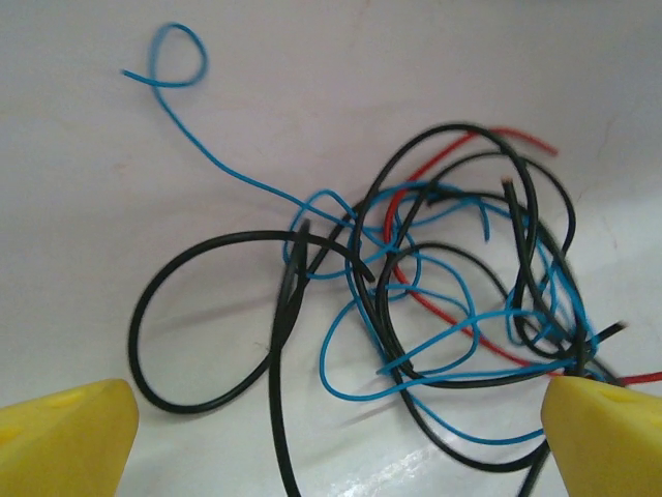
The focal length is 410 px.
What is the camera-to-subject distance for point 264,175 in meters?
0.166

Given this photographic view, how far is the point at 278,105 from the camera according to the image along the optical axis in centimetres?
17.4

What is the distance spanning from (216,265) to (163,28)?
99 mm

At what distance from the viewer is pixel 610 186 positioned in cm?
23.4

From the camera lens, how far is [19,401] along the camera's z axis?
0.415 ft

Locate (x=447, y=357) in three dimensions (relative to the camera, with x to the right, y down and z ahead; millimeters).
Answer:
(51, 48, 179)

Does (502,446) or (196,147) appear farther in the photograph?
(502,446)

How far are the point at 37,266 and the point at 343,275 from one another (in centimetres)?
10.9

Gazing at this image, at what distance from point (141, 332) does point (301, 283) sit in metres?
0.060

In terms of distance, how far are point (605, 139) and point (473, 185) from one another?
0.350 ft

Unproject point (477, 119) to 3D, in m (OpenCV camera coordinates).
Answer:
(0.075, -0.066, 0.210)

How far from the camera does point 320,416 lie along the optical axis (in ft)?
0.512

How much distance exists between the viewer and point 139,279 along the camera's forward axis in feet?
0.473

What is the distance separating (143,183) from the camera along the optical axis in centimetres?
15.0

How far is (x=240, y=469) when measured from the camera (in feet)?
0.471

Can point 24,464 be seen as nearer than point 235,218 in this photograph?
Yes

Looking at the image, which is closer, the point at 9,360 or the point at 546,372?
the point at 9,360

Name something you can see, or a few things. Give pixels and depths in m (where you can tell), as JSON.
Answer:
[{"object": "table", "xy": [310, 62], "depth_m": 0.183}, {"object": "cables", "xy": [445, 300]}]
